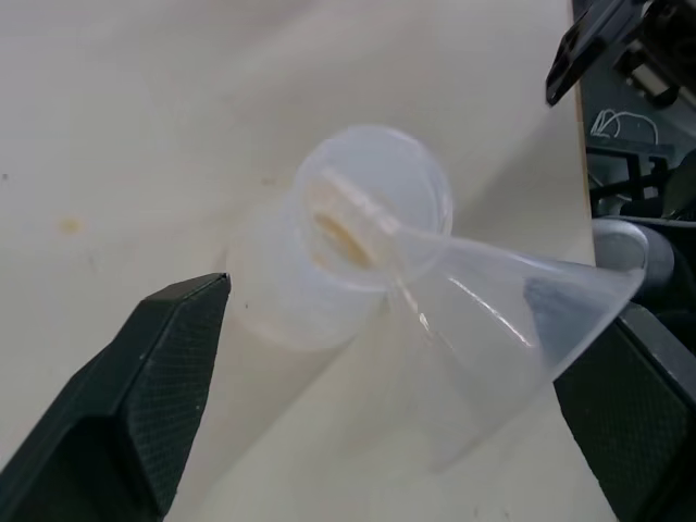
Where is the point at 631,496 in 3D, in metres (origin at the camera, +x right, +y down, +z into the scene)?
(0.047, 0.039, 0.069)

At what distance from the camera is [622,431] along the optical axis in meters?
0.070

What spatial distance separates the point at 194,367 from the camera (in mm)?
79

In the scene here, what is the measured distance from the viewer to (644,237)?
1.709 feet

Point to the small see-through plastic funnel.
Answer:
(496, 314)

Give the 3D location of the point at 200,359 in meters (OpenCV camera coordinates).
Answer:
(-0.028, 0.019, 0.082)

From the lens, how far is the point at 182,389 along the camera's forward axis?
7.3cm

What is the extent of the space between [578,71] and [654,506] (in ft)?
0.596

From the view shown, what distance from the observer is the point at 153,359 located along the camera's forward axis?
0.064m

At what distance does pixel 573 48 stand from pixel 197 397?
205mm

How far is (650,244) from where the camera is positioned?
1.694ft

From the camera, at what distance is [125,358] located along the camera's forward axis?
64mm

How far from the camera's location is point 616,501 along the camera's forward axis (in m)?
0.073

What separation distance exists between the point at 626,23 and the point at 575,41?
21 mm

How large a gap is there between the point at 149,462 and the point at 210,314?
32 mm
